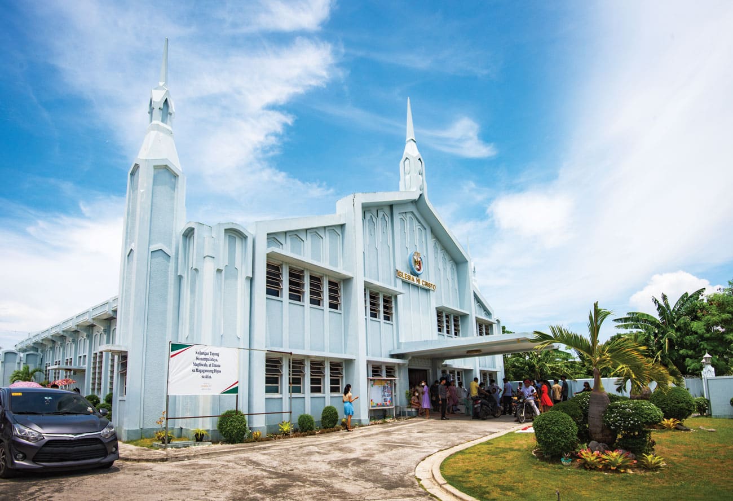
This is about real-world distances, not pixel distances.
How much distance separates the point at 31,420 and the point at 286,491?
16.5 ft

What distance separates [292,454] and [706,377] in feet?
61.6

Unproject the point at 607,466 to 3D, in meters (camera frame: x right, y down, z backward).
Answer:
(4.75, 4.25, -10.29)

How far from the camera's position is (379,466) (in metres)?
11.6

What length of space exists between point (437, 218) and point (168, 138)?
14.7m

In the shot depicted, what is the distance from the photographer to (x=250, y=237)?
17.6 m

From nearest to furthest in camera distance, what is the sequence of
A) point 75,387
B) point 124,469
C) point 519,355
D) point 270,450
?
point 124,469 < point 270,450 < point 75,387 < point 519,355

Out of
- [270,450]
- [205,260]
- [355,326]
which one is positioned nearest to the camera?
[270,450]

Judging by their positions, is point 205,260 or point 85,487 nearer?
point 85,487

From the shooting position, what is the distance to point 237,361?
51.0 ft

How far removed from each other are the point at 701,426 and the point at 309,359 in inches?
523

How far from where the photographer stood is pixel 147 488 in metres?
9.07

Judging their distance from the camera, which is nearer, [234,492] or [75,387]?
[234,492]

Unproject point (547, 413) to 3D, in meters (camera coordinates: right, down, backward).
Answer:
(3.99, 3.60, -11.52)

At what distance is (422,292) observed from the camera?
27.8 metres

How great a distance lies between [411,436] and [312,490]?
7.68m

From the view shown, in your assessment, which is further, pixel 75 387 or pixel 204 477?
pixel 75 387

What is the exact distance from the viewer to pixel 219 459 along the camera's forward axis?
12234mm

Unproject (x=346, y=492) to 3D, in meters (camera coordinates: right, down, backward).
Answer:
(-0.35, 4.28, -9.23)

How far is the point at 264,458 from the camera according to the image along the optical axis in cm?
1223

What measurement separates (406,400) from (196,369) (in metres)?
12.6

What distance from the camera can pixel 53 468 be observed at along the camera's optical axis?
31.0ft

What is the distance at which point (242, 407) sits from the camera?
16312mm
